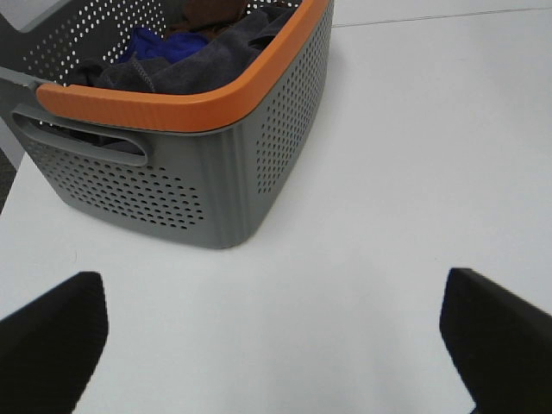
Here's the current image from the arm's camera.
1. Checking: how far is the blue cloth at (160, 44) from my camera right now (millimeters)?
546
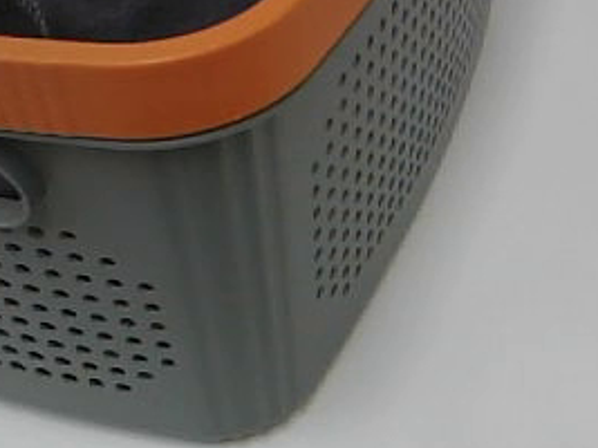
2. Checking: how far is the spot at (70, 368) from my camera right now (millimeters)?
400
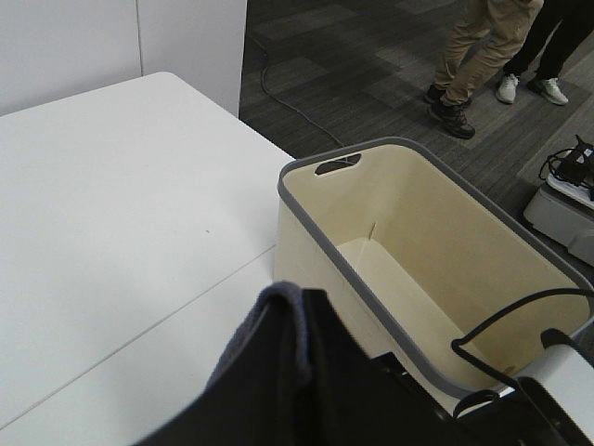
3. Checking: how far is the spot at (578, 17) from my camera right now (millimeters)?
2795
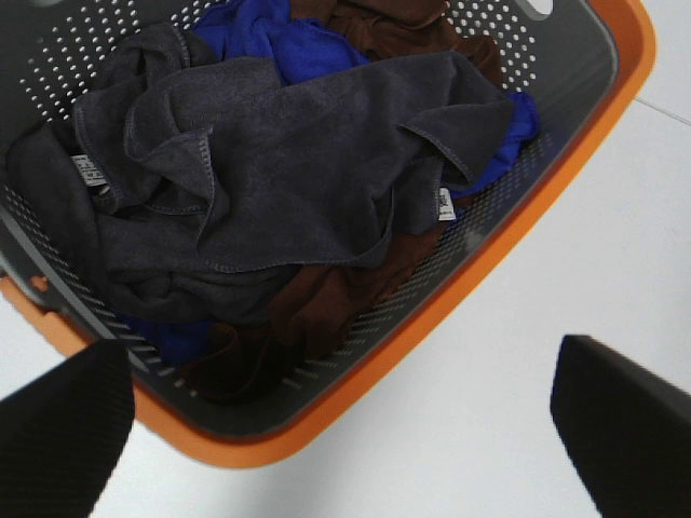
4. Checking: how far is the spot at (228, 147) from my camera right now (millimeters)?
388
